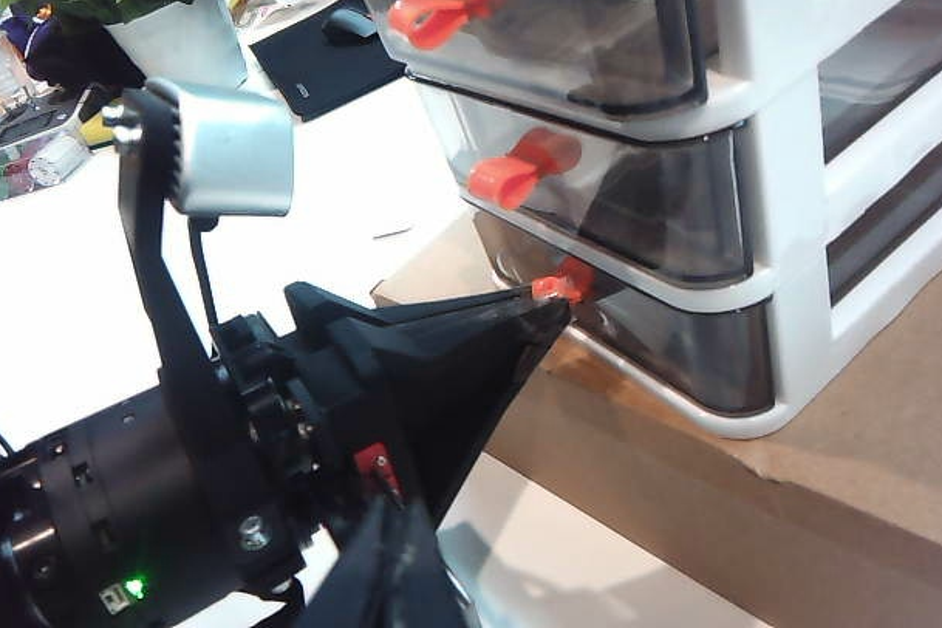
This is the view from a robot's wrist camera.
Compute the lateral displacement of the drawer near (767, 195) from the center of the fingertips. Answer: 7.3 cm to the right
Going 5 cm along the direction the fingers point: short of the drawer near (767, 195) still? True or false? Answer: True
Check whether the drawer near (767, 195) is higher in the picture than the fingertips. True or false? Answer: True
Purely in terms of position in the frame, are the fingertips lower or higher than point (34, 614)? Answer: Higher
